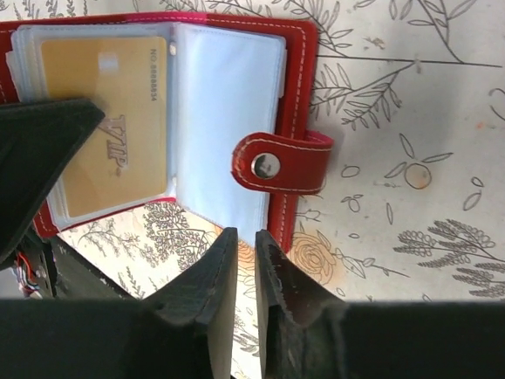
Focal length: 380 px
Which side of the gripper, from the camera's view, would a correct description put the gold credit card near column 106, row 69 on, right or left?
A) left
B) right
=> A)
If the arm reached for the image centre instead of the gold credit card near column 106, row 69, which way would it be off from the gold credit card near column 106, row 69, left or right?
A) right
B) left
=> A)
